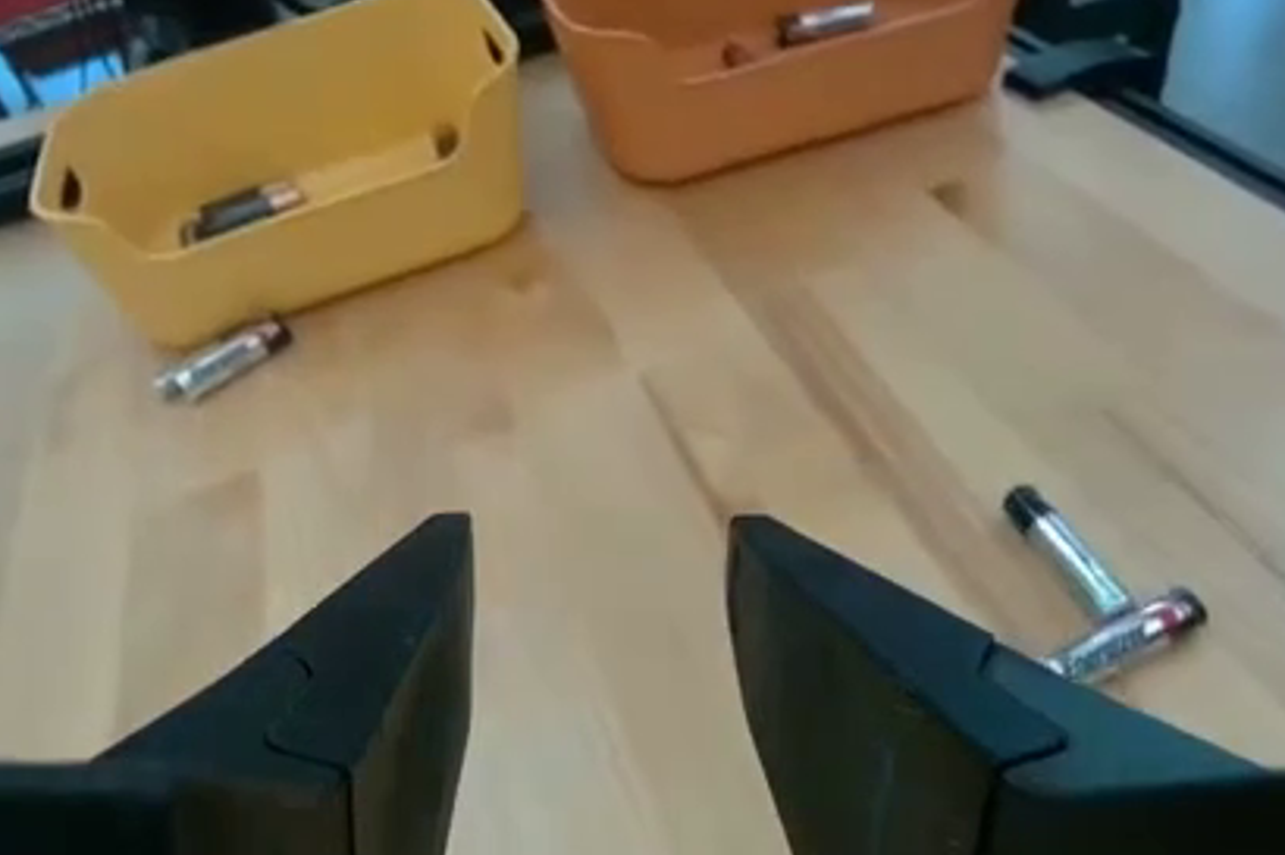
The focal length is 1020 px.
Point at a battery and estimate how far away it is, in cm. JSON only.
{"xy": [1154, 624], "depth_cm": 24.4}
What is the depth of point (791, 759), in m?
0.091
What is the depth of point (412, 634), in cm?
7.4
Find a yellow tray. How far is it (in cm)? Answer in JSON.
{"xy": [311, 104], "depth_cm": 50.6}
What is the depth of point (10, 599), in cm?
34.6
